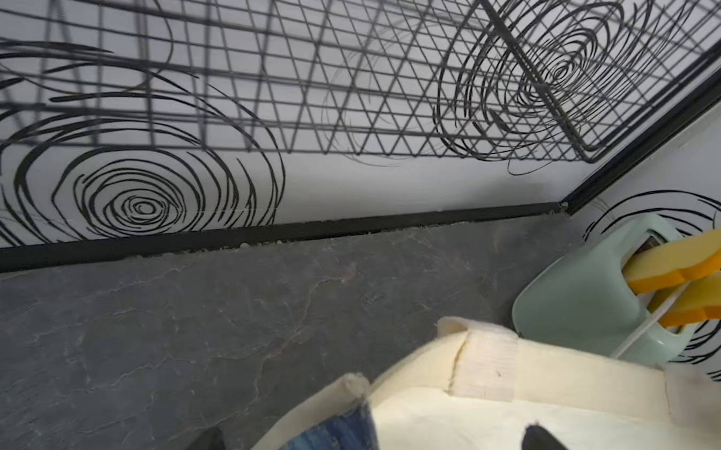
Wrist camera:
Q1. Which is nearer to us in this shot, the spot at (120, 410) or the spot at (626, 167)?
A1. spot at (120, 410)

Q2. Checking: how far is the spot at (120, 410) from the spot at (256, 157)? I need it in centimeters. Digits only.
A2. 25.4

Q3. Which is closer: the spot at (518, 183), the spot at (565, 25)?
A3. spot at (565, 25)

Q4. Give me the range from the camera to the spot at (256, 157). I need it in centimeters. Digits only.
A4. 40.2

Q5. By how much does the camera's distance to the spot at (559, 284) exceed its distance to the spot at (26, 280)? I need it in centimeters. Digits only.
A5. 9.1

